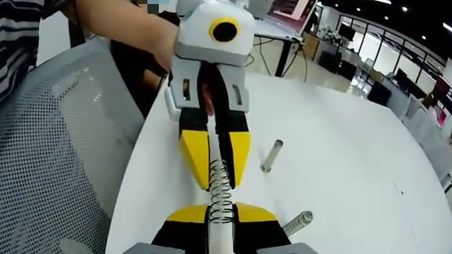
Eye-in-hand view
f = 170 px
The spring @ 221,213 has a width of 0.016 m.
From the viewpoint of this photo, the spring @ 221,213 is 0.119 m away.
